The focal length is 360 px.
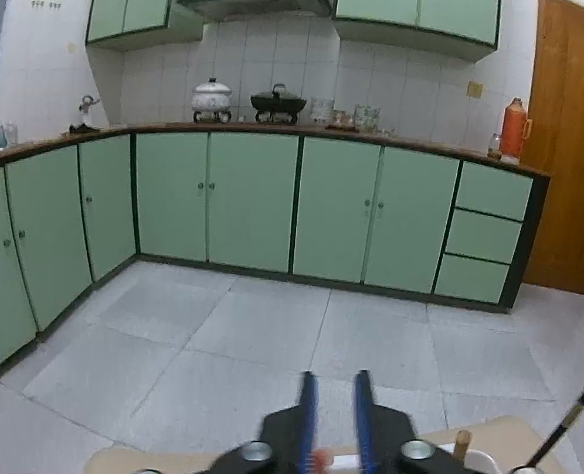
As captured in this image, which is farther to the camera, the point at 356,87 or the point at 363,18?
the point at 356,87

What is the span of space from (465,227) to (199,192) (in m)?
1.333

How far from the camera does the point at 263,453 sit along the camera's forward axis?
6.8 centimetres

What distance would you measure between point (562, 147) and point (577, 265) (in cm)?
85.2

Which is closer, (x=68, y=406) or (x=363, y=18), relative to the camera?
(x=68, y=406)

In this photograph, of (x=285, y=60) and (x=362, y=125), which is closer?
(x=362, y=125)

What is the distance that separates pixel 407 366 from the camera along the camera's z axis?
4.146 feet

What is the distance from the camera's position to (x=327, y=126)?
169.3 cm

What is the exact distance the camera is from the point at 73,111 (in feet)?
6.151

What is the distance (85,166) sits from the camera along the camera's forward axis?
1.478 meters

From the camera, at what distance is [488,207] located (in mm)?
1510

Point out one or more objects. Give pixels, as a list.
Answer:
- blurred red chopstick [320,470]

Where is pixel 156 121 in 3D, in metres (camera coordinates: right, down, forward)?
(-0.950, -0.825, 2.312)

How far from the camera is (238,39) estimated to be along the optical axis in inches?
80.18

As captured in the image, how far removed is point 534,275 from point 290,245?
1.685m

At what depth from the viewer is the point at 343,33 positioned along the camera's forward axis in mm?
1753

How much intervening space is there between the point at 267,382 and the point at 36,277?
3.404ft

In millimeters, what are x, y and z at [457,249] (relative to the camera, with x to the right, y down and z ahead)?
(793, 47, 1612)
